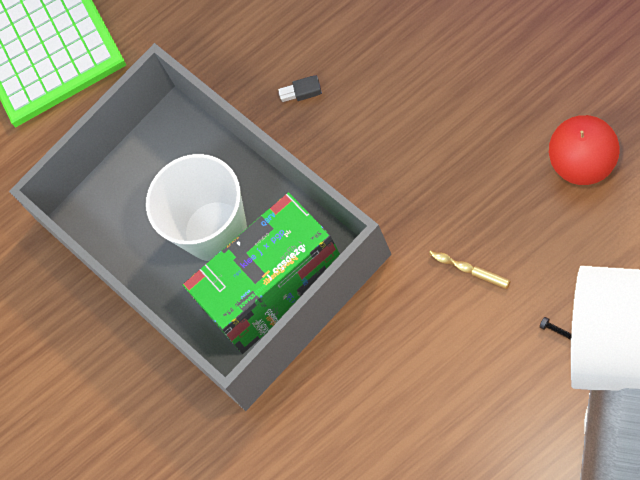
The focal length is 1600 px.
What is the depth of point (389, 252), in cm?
149.6
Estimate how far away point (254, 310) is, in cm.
144.1
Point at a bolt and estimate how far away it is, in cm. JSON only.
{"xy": [554, 328], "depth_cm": 143.8}
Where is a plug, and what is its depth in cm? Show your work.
Position in the image: (301, 89)
Edges: (280, 95), (319, 84)
Apparent size = √((319 − 280)² + (95 − 84)²) = 41 px
Actual size ≈ 3.9 cm
Depth = focal length × actual size / apparent size = 1600 × 3.9 / 41 = 152.2 cm
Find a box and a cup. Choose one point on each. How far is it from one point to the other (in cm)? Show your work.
Box: at (263, 272), depth ≈ 143.8 cm
Cup: at (197, 205), depth ≈ 154.8 cm
Offset in the image plane ≈ 9.2 cm
Depth offset = 154.8 − 143.8 = 11.0 cm
Total distance = √(offset in the image plane² + depth offset²) = √(9.2² + 11.0²) = 14.3 cm
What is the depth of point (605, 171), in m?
1.453
